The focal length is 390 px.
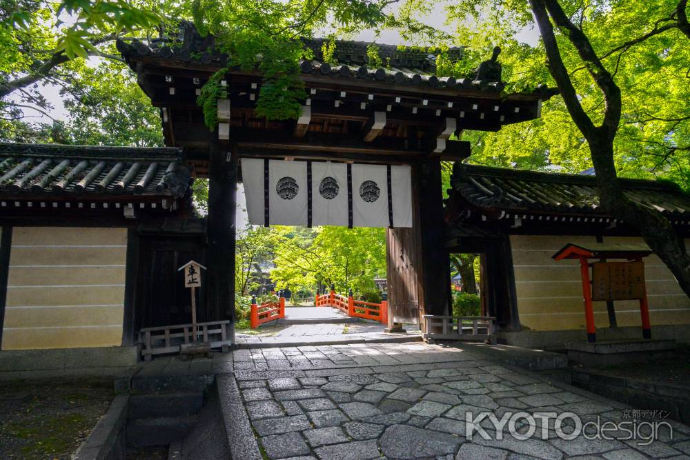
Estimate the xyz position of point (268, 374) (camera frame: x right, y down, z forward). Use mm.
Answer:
(-1186, 2224, 5938)

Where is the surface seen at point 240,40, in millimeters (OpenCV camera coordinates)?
(-1630, -2958, 6004)

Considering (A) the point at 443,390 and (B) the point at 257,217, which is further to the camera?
(B) the point at 257,217

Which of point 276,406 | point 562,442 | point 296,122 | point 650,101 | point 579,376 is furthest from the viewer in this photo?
point 650,101

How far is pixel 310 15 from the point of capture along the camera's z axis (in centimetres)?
652

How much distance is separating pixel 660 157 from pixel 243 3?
11181 mm

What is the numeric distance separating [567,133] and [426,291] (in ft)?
19.0

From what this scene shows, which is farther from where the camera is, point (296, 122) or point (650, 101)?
point (650, 101)

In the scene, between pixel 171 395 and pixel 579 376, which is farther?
pixel 579 376

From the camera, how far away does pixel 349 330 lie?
44.9ft

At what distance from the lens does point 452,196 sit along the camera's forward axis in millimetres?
9320

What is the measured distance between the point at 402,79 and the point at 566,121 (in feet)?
18.1

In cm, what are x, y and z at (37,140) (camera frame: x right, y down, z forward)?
(-1185, -346, 1484)

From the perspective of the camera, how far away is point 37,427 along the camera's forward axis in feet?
15.0

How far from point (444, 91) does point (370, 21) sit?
1957mm

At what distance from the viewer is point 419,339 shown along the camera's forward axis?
29.7 feet

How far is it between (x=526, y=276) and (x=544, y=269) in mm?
560

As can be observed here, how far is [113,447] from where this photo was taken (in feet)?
14.5

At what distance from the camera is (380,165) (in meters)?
9.21

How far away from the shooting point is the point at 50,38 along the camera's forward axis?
14.0 metres

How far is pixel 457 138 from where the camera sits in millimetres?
9359

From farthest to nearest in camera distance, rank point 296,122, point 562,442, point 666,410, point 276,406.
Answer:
point 296,122 > point 666,410 > point 276,406 > point 562,442

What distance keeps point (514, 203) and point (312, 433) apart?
6.06 m
